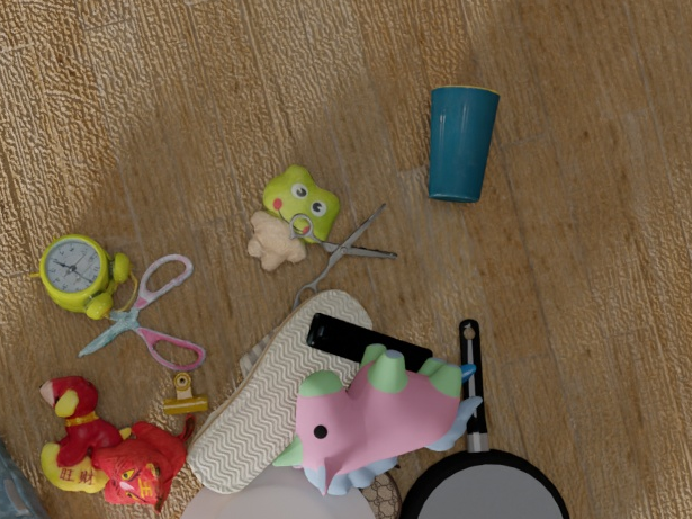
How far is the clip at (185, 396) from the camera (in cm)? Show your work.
Opposite edges: (162, 401), (208, 401)
Actual span across the line of sight ≈ 5.4 cm
Span in the image = 208 - 162 = 46 px
Focal length ≈ 1030 px
Depth = focal length × actual span / span in the image = 1030 × 5.4 / 46 = 120.9 cm
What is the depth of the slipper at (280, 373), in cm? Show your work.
Opposite edges: (361, 305), (196, 479)
Actual span across the line of sight ≈ 27.4 cm
Span in the image = √((361 - 196)² + (479 - 305)²) = 240 px
Depth = focal length × actual span / span in the image = 1030 × 27.4 / 240 = 117.6 cm
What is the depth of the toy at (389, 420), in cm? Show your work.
Opposite edges: (272, 463), (474, 370)
Actual span across the line of sight ≈ 24.5 cm
Span in the image = √((474 - 272)² + (463 - 370)²) = 222 px
Depth = focal length × actual span / span in the image = 1030 × 24.5 / 222 = 113.7 cm
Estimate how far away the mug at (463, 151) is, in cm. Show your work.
Opposite edges: (465, 86), (458, 202)
Actual span across the line of sight ≈ 13.3 cm
Span in the image = √((465 - 458)² + (202 - 86)²) = 116 px
Depth = focal length × actual span / span in the image = 1030 × 13.3 / 116 = 118.1 cm
